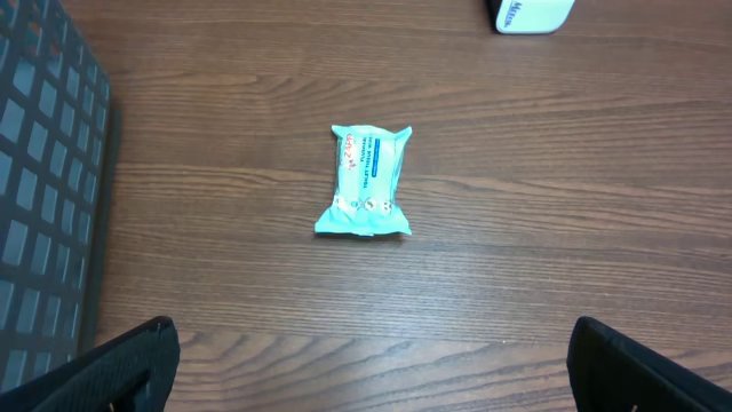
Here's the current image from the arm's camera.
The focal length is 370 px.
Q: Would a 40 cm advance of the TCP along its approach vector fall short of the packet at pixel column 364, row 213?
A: No
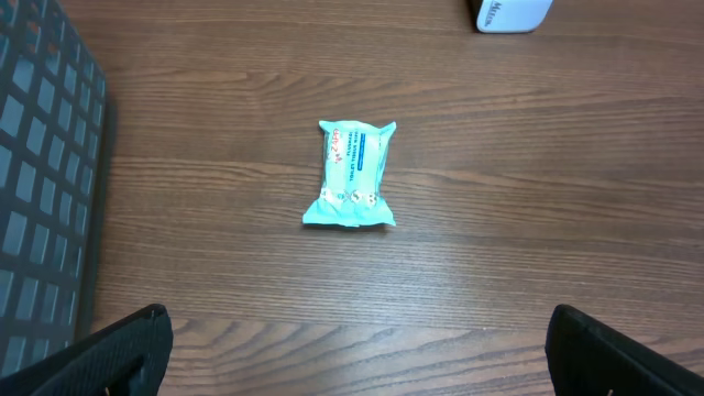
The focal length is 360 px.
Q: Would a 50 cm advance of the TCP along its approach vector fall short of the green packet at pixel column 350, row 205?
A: No
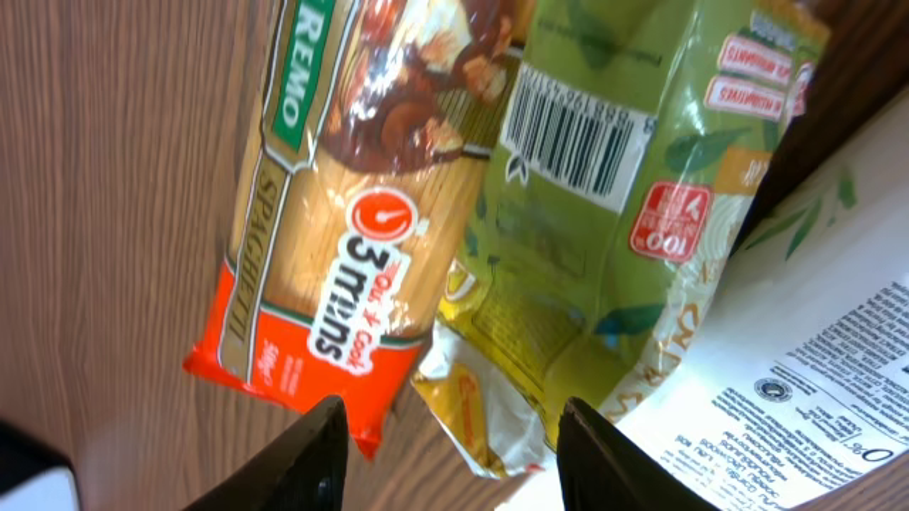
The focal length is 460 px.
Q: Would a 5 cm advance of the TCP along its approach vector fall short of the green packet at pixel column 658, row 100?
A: No
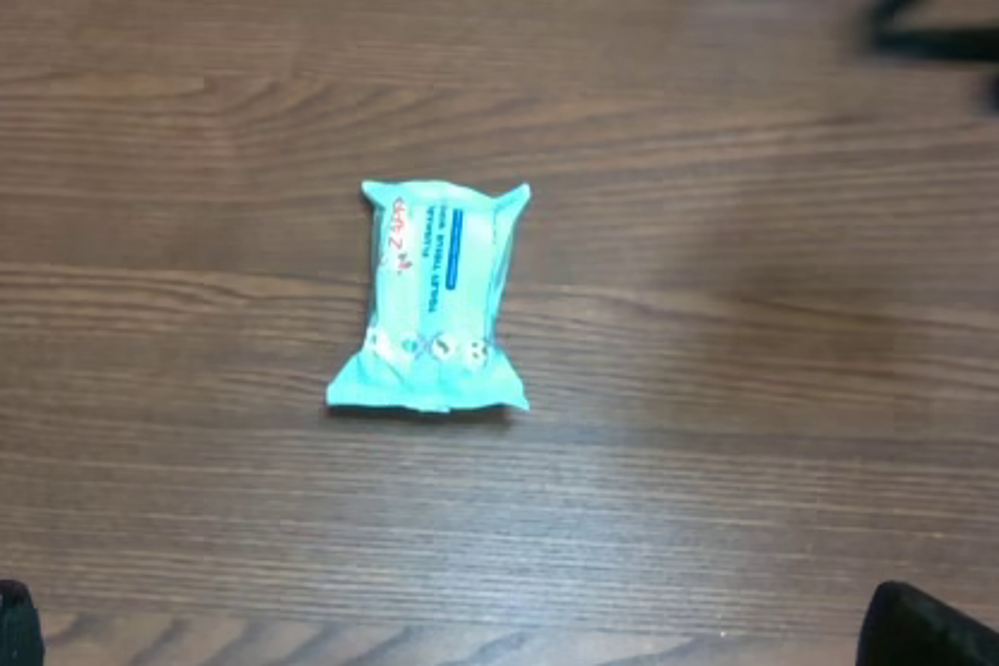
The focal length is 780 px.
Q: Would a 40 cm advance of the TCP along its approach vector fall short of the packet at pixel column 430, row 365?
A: No
